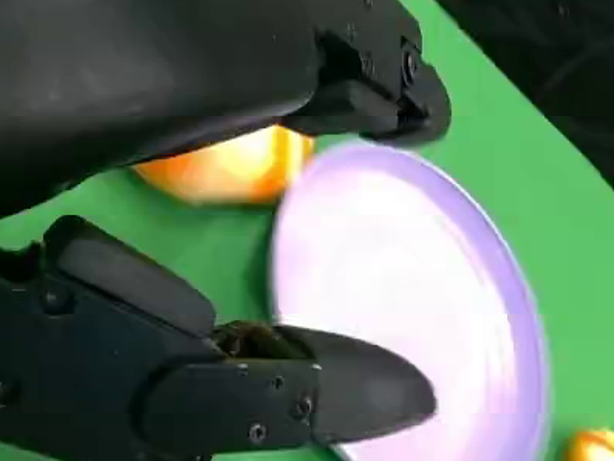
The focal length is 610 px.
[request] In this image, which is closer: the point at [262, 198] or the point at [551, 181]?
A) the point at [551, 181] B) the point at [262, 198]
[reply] B) the point at [262, 198]
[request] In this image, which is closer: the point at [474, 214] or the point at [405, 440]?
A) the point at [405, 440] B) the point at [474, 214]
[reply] A) the point at [405, 440]
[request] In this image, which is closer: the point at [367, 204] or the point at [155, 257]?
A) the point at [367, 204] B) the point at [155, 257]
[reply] B) the point at [155, 257]
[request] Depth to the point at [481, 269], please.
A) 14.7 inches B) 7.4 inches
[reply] A) 14.7 inches
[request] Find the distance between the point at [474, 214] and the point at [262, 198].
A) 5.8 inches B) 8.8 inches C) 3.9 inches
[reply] A) 5.8 inches
